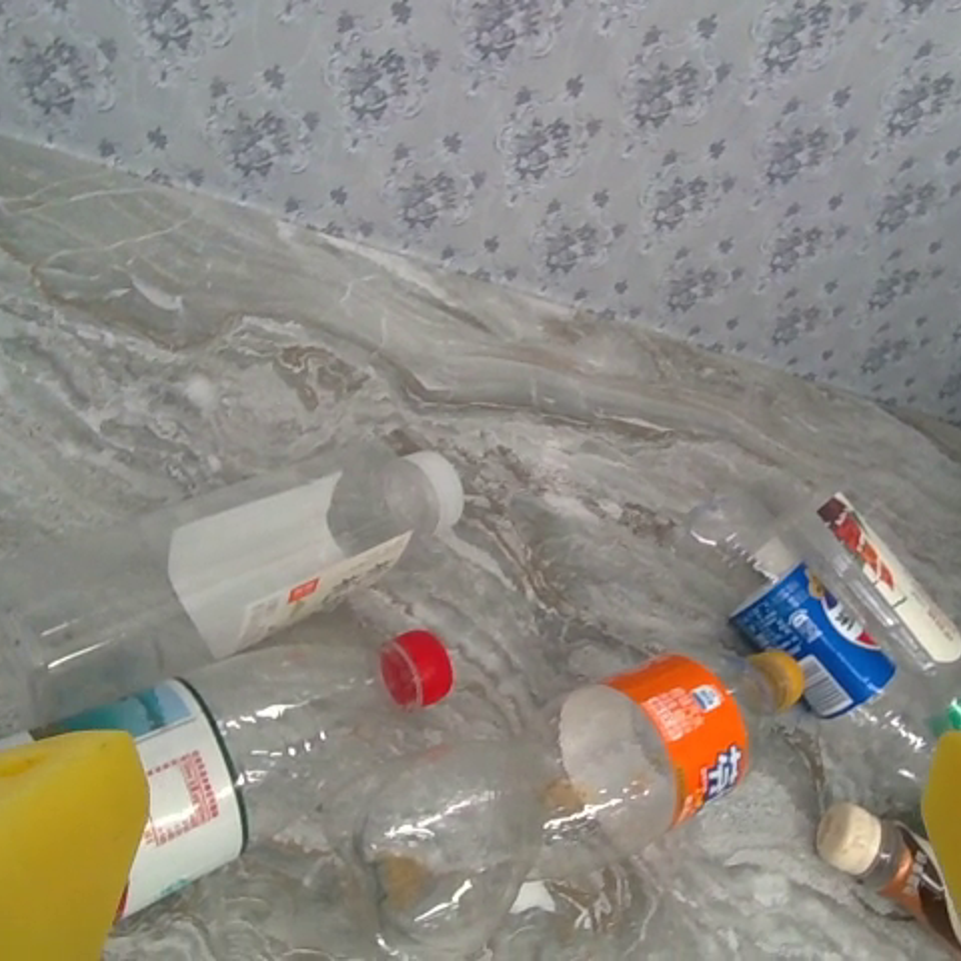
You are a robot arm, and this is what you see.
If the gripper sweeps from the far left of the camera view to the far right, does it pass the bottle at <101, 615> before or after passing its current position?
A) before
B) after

A

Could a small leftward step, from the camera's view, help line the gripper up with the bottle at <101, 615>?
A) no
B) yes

B

